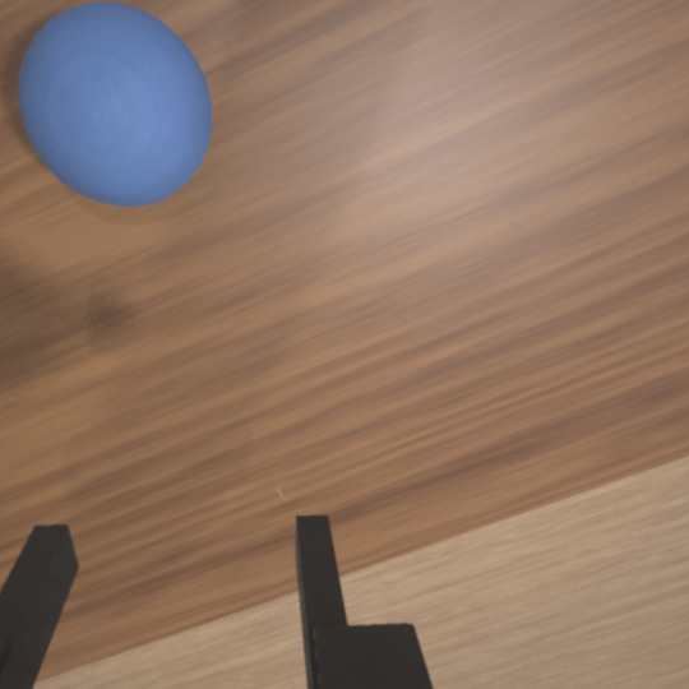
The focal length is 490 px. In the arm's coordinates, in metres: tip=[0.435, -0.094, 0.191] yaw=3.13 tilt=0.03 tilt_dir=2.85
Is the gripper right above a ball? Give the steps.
Ball: at (115, 103)
Going straight down, the gripper lands at: (214, 300)
Error right in the picture ≈ -0.022 m
Error up in the picture ≈ 0.090 m
Picture right, in the arm's axes = (cos(yaw), sin(yaw)) = (cos(3.13), sin(3.13)) = (-1.000, 0.012)
Picture up, in the arm's axes = (-sin(yaw), cos(yaw)) = (-0.012, -1.000)
Move = error right × picture right + error up × picture up = -0.022 × (-1.000, 0.012) + 0.090 × (-0.012, -1.000) = (0.021, -0.090) m
Goal = tip + move = (0.435, -0.094) + (0.021, -0.090) = (0.456, -0.184) m
Length of the move = √(0.021² + (-0.090)²) = 0.092 m
Lined up (within 0.02 m)? 0.092 ≥ 0.02, so no
